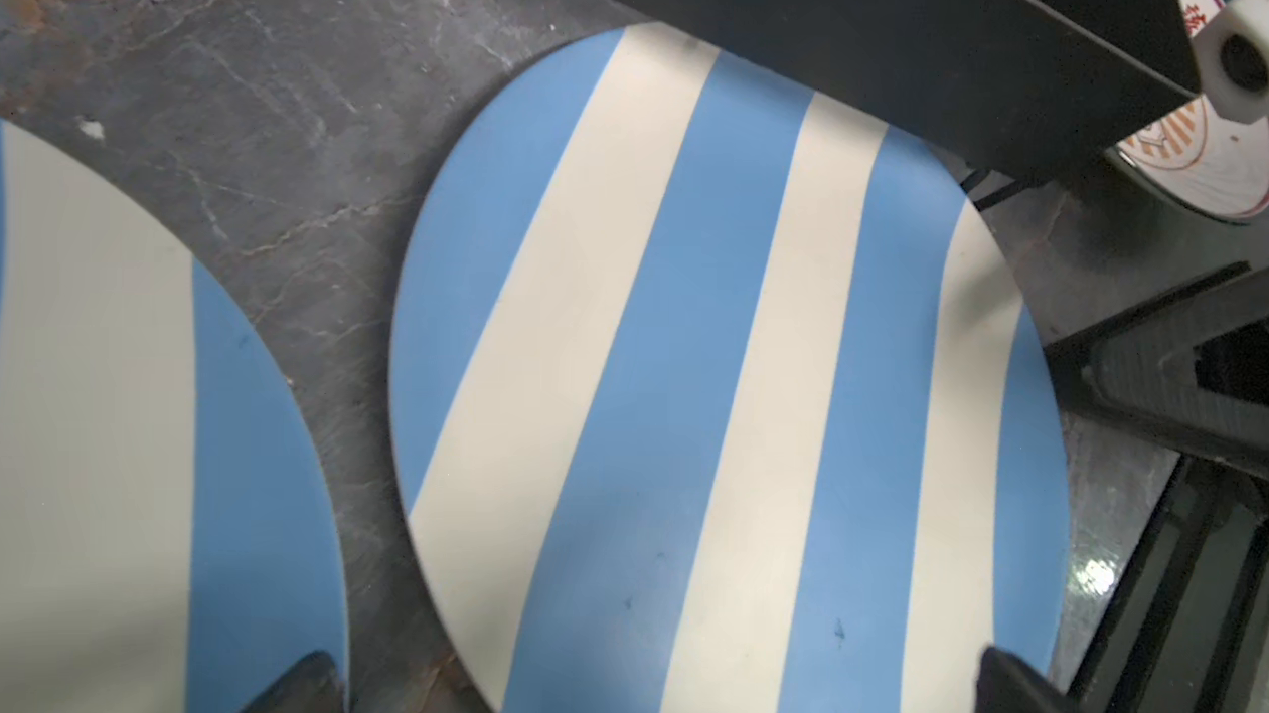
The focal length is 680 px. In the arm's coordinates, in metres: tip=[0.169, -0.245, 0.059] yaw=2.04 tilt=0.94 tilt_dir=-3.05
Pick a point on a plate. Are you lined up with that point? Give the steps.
Plate: pixel (726, 414)
Where the gripper would land if it went straight down: (544, 657)
Gap right in the image ~ 0.047 m
Gap up in the image ~ 0.050 m
Image right, in the arm's axes = (cos(yaw), sin(yaw)) = (cos(2.04), sin(2.04)) = (-0.452, 0.892)
Image up, in the arm's axes = (-sin(yaw), cos(yaw)) = (-0.892, -0.452)
Move = gap right * image right + gap up * image up = 0.047 * (-0.452, 0.892) + 0.050 * (-0.892, -0.452) = (-0.066, 0.019) m
Goal = tip + move = (0.169, -0.245) + (-0.066, 0.019) = (0.103, -0.226) m
Length of the move = sqrt((-0.066)**2 + 0.019**2) = 0.069 m
Lined up (within 0.02 m)? 0.069 >= 0.02, so no
